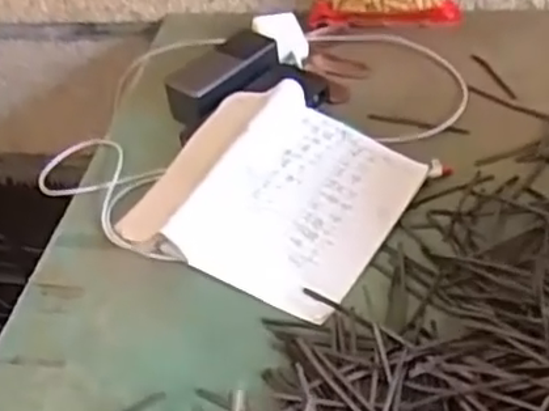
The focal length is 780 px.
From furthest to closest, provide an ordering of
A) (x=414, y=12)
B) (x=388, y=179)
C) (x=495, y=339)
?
1. (x=414, y=12)
2. (x=388, y=179)
3. (x=495, y=339)

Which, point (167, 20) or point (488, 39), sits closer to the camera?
point (488, 39)

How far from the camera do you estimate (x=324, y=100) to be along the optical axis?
0.827 metres

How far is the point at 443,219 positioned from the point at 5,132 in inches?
33.58

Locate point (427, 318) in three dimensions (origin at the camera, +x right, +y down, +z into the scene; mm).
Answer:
(118, 87, 597)

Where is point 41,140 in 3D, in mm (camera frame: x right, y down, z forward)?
(-380, -106, 1268)

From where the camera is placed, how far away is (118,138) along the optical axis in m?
0.893

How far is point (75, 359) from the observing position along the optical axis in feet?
1.970

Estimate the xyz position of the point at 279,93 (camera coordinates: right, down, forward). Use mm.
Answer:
(5, -107, 742)

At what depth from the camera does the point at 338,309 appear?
62.2 cm

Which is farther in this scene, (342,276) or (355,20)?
(355,20)

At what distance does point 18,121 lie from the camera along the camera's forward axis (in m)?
1.261

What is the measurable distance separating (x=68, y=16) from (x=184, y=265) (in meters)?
0.578

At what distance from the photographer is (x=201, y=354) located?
0.596 metres

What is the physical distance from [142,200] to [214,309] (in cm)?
16.1

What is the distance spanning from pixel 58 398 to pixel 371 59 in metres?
0.532

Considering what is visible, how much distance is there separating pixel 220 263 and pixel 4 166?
32.16 inches

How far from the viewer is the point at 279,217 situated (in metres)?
0.685

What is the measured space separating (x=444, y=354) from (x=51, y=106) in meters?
0.853

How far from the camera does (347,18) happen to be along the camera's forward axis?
3.238ft

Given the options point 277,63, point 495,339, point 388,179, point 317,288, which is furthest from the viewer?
point 277,63

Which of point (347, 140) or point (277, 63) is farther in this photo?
point (277, 63)

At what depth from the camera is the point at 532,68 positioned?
84.7cm
